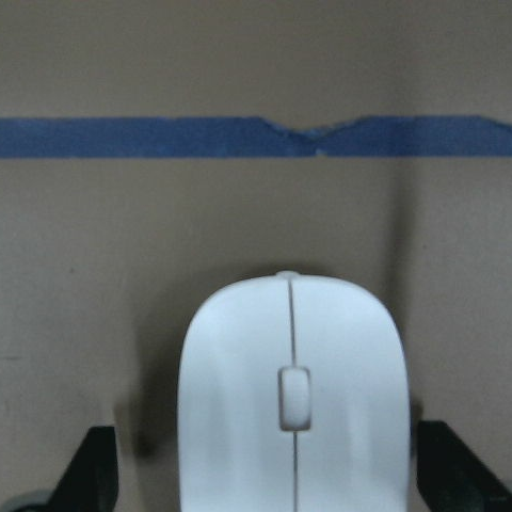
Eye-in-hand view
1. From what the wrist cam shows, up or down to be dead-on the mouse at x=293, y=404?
up
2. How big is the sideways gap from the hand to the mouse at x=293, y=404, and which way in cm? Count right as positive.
+0.4
